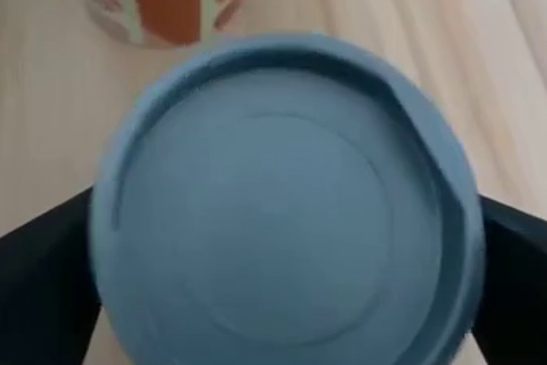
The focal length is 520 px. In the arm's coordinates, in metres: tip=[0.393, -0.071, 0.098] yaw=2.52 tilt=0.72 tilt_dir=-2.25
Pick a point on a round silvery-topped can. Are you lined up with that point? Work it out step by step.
Round silvery-topped can: at (287, 222)
Going straight down, the gripper lands at: (283, 202)
Error right in the picture ≈ -0.003 m
Error up in the picture ≈ -0.008 m
Picture right, in the arm's axes = (cos(yaw), sin(yaw)) = (cos(2.52), sin(2.52)) = (-0.813, 0.582)
Picture up, in the arm's axes = (-sin(yaw), cos(yaw)) = (-0.582, -0.813)
Move = error right × picture right + error up × picture up = -0.003 × (-0.813, 0.582) + (-0.008) × (-0.582, -0.813) = (0.007, 0.005) m
New position = tip + move = (0.393, -0.071) + (0.007, 0.005) = (0.400, -0.066) m
Length of the move = √(0.007² + 0.005²) = 0.009 m
Lined up (within 0.02 m)? 0.009 < 0.02, so yes
